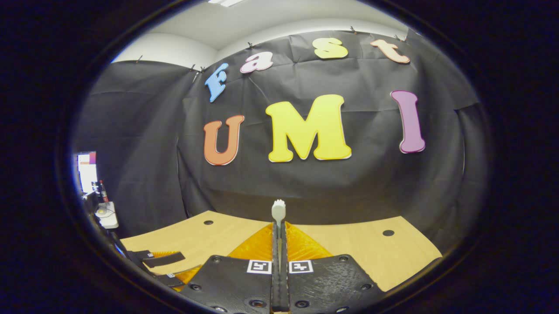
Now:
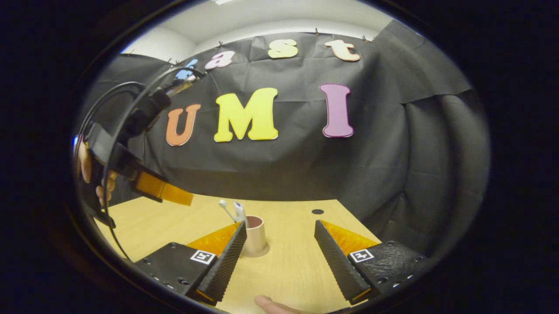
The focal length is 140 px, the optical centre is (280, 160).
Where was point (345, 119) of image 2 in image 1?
[418, 131]
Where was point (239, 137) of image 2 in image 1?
[302, 156]
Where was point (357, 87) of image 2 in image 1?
[421, 94]
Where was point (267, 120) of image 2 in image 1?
[337, 135]
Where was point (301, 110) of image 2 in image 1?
[374, 123]
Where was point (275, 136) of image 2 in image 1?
[348, 154]
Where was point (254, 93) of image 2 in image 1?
[315, 102]
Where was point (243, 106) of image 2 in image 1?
[304, 117]
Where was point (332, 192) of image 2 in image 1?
[397, 209]
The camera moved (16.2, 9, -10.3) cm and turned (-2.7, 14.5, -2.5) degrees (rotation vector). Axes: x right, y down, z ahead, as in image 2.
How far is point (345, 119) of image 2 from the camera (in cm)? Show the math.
Same point in image 1: (418, 131)
Lens distortion: too large to triangulate
Depth ~ 58.2 cm
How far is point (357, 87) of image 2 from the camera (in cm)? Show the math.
Same point in image 1: (421, 94)
Lens distortion: too large to triangulate
Depth ~ 55.7 cm
